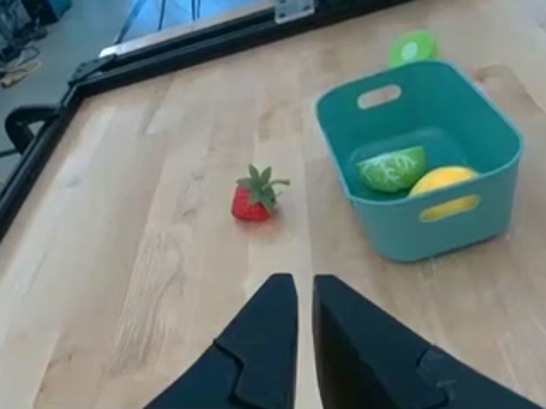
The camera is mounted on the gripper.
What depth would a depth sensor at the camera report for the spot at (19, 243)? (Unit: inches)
Depth: 19.8 in.
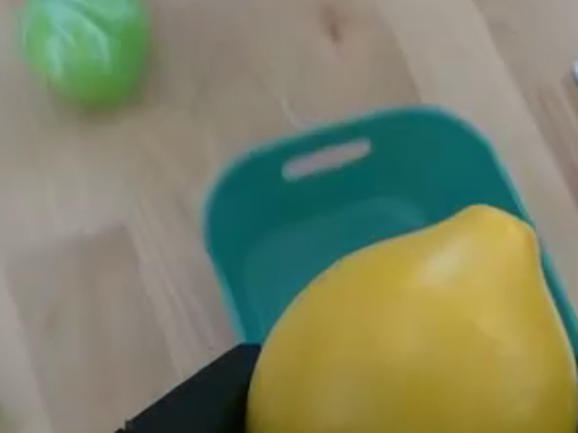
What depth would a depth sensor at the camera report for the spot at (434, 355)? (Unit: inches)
Depth: 2.5 in.
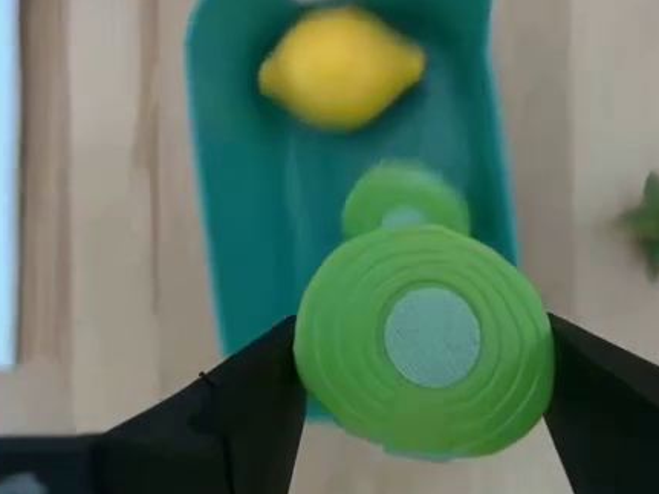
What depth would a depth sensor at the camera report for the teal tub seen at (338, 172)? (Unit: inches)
Depth: 8.6 in.
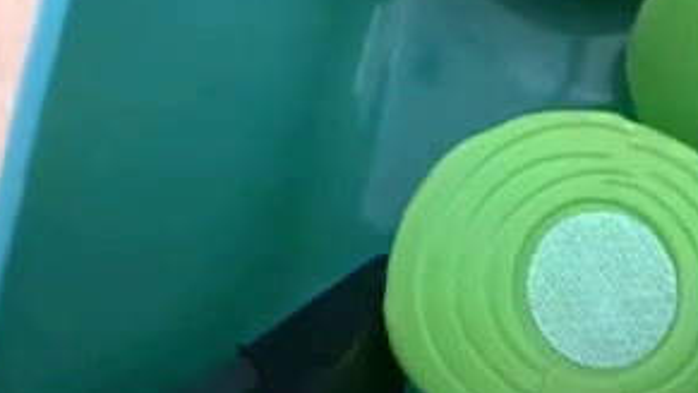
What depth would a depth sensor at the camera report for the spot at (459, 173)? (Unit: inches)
Depth: 3.5 in.
